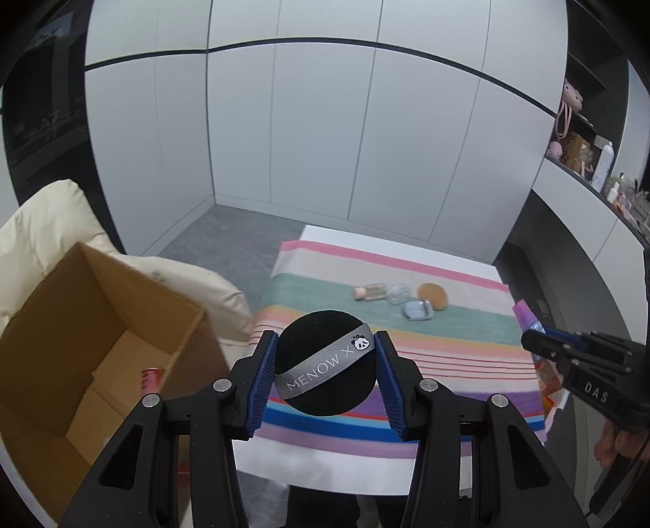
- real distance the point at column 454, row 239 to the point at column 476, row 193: 29.9 cm
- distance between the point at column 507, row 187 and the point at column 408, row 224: 59.1 cm
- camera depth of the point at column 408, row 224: 127.2 cm
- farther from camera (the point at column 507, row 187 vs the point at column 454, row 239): The point at column 454, row 239
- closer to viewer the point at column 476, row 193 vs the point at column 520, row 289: The point at column 476, row 193
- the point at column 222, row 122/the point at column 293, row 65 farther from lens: The point at column 222, row 122
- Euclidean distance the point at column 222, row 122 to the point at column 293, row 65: 52.7 cm
